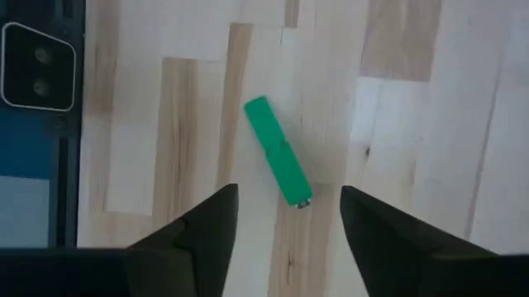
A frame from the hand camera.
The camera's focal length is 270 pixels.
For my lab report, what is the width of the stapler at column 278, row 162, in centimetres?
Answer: approximately 1.7 centimetres
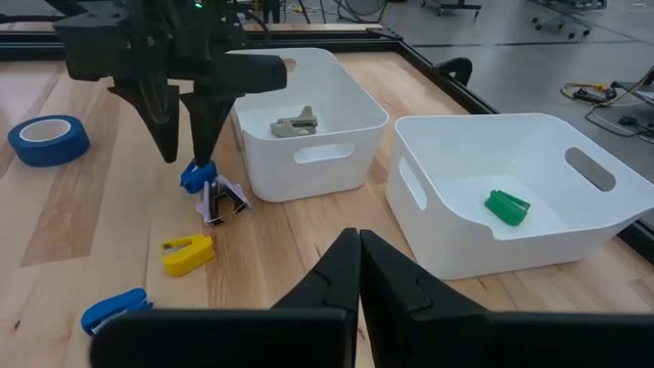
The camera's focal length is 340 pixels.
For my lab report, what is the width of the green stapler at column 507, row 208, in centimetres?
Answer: approximately 2.7 centimetres
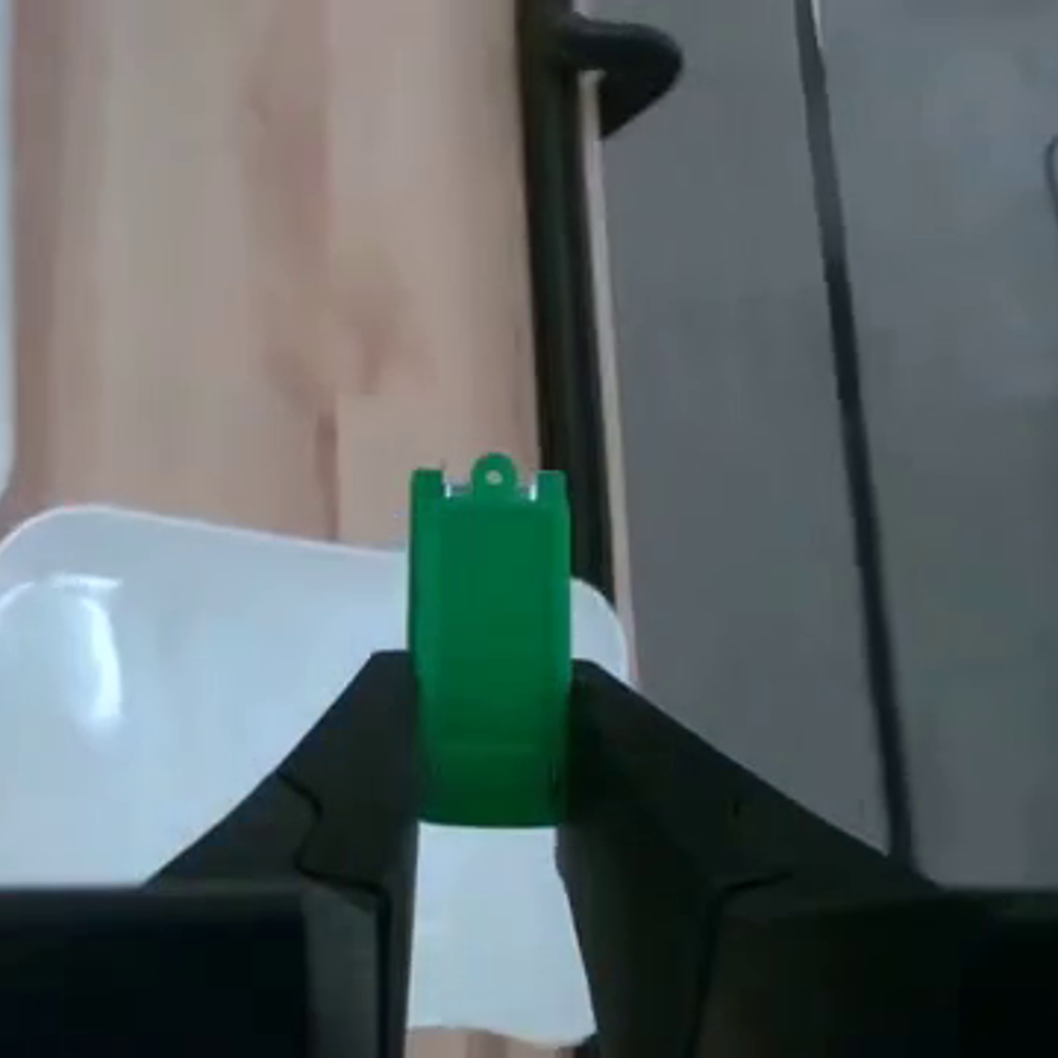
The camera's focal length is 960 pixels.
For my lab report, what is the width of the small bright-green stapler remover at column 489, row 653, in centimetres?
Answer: approximately 1.7 centimetres
